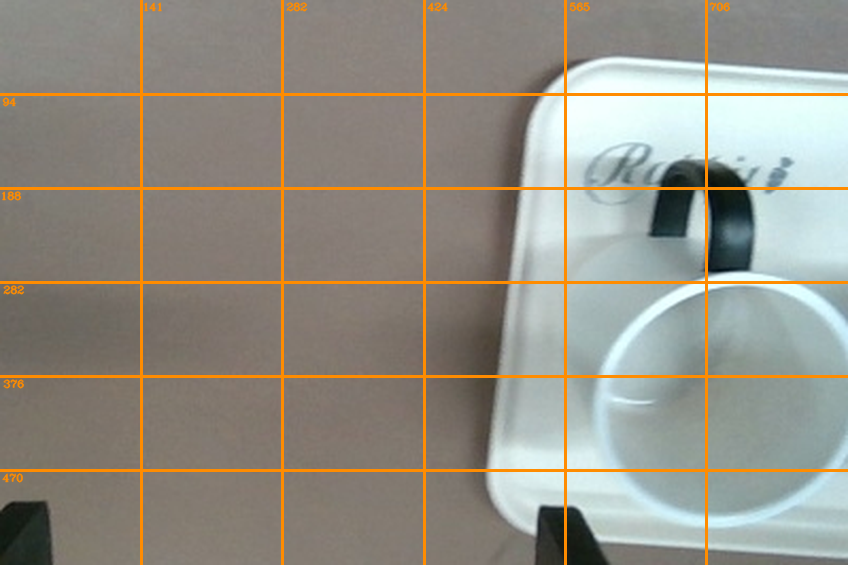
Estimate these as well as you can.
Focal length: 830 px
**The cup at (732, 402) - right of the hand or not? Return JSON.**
{"result": true}

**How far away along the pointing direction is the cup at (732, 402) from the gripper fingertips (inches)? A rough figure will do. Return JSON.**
{"result_in": 7}

